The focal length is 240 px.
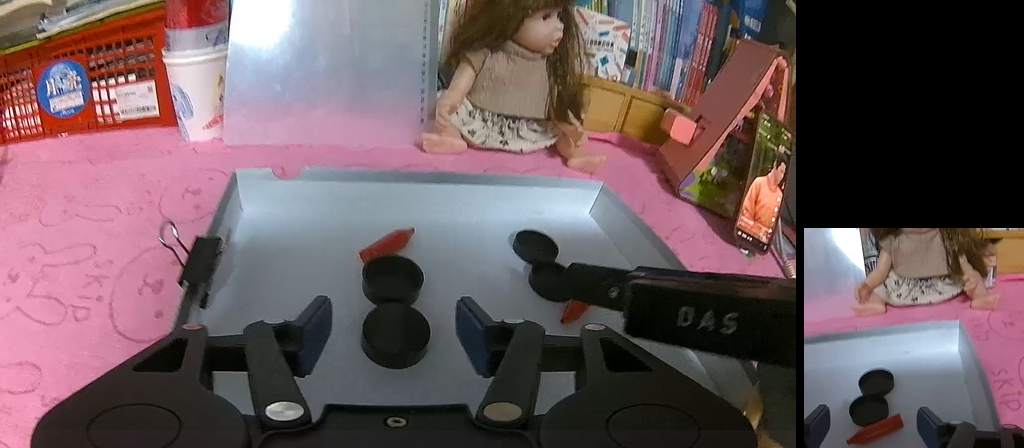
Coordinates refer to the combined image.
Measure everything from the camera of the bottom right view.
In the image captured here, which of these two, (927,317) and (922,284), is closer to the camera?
(927,317)

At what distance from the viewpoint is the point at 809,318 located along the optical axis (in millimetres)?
378

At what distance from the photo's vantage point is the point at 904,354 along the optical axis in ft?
0.842

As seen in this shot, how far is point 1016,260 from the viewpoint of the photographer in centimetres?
42.0

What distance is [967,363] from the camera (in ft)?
0.727

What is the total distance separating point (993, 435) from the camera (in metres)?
0.084

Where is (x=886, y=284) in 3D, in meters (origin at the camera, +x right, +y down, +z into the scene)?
(-0.043, -0.088, 0.388)

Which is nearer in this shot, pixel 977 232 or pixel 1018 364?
pixel 1018 364

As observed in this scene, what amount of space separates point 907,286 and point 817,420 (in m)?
0.306

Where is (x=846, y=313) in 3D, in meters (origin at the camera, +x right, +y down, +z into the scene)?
(-0.106, -0.040, 0.374)

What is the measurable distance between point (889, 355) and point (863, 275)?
0.598 feet

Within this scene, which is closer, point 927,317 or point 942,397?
point 942,397

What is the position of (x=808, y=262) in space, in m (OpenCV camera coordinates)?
(-0.174, -0.131, 0.371)

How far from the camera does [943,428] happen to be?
3.75 inches

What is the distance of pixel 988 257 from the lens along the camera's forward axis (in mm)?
364

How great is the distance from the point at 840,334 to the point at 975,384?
0.151 meters

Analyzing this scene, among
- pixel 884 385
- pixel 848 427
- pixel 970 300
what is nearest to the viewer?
pixel 848 427

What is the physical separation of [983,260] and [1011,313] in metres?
0.096

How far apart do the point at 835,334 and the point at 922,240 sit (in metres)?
0.190

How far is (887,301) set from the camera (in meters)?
0.369

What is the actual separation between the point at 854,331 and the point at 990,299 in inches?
7.51

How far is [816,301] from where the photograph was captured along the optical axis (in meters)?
0.381

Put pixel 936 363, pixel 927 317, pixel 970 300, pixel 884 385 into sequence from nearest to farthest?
pixel 884 385 < pixel 936 363 < pixel 927 317 < pixel 970 300
